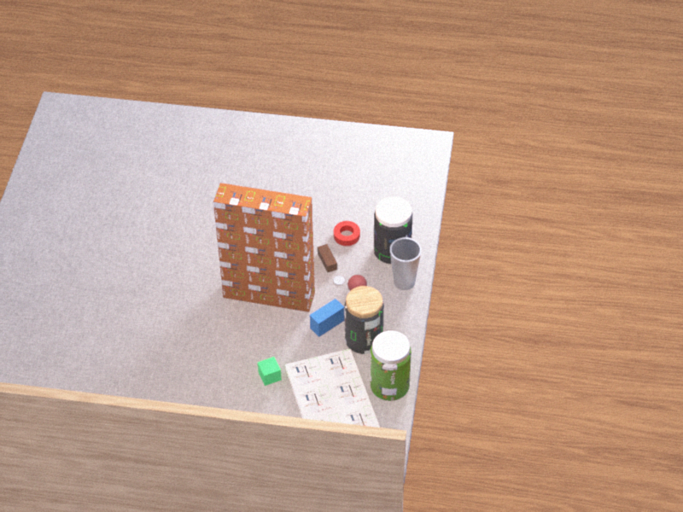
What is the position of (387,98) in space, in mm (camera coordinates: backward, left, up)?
(-5034, -148, 510)

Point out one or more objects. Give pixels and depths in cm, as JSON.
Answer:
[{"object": "jar", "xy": [391, 225], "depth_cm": 333.1}]

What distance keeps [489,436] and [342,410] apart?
111.3cm

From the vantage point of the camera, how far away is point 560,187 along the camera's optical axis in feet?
15.670

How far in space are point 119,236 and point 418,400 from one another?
3.741ft

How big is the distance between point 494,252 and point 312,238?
58.21 inches

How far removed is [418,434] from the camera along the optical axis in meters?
4.193

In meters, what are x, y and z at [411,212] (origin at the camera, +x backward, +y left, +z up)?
(-3.345, -0.150, 0.093)

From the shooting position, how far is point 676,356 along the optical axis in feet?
14.295

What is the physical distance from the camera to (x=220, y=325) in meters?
3.324

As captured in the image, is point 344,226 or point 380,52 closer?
point 344,226

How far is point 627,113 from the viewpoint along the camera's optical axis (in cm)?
498.4

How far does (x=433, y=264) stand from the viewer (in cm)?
343.0

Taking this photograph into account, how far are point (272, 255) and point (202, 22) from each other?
2.226 metres

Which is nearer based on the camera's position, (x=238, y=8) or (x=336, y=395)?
(x=336, y=395)

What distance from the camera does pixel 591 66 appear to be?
512.7 centimetres

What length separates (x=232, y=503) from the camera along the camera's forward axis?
9.682ft

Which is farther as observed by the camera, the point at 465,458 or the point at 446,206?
the point at 446,206
